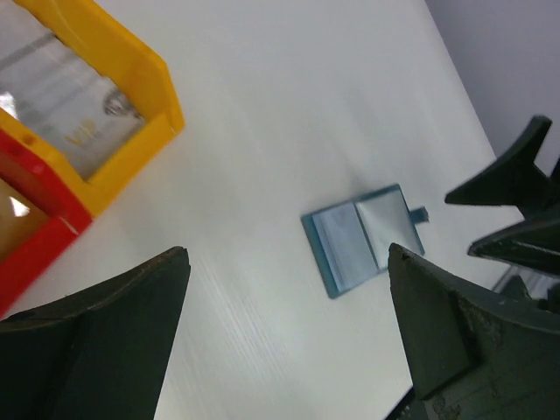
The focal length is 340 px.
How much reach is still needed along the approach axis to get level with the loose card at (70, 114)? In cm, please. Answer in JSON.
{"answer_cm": 15.4}

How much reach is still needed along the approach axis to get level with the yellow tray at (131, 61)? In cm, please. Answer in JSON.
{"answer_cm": 18.8}

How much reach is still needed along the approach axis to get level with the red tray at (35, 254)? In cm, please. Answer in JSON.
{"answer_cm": 4.0}

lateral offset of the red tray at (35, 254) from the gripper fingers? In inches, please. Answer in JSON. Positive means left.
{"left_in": 6.6}

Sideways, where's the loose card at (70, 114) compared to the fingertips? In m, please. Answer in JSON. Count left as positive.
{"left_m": 0.177}

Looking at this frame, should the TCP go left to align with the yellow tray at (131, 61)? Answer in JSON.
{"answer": true}

